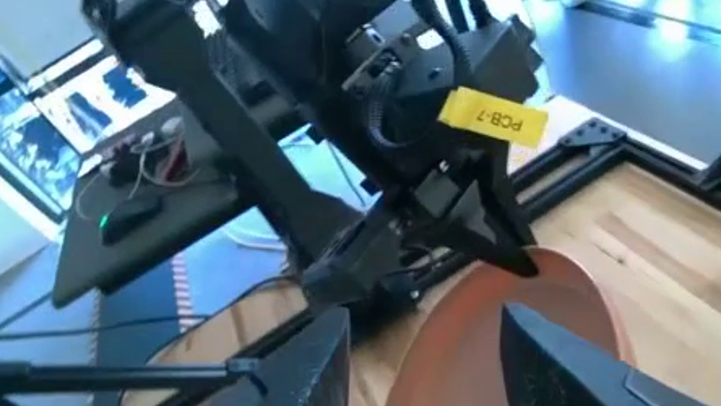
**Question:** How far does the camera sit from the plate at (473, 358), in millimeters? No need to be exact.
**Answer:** 307mm

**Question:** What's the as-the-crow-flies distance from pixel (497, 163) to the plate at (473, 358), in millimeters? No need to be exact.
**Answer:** 117mm

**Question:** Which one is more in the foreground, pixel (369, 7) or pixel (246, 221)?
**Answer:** pixel (369, 7)

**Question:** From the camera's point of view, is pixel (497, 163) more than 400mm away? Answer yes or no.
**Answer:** no

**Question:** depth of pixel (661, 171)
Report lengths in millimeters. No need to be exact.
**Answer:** 592mm

